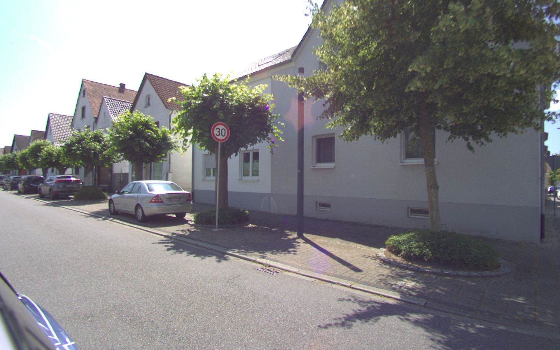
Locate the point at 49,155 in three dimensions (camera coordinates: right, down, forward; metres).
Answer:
(-19.06, -1.51, 24.48)

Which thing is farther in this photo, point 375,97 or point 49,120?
point 49,120

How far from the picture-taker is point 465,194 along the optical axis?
7.93 m

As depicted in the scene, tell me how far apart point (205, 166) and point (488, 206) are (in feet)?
44.2

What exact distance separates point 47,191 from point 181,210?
15816 millimetres

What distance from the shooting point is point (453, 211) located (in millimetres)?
8187

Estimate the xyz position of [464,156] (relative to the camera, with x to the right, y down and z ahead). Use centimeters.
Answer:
(521, -47, 804)

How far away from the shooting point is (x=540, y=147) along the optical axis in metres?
6.97

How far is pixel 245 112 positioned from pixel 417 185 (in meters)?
5.70

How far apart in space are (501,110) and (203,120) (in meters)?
7.31

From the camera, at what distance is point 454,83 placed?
406 centimetres

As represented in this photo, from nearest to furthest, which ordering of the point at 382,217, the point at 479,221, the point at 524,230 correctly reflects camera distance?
the point at 524,230 → the point at 479,221 → the point at 382,217

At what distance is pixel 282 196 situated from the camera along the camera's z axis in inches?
490

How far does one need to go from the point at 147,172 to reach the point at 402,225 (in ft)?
61.4

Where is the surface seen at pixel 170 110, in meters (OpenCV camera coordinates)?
(-7.09, -4.15, 19.64)

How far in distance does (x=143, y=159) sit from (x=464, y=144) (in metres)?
13.5

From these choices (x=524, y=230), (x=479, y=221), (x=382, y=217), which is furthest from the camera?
(x=382, y=217)

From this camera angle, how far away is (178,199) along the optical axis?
33.5ft

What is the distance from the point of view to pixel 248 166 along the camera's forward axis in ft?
47.7

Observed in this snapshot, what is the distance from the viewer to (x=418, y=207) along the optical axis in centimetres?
891

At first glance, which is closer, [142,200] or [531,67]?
[531,67]

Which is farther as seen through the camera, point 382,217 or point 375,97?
point 382,217

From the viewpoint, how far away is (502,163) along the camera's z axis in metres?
7.47
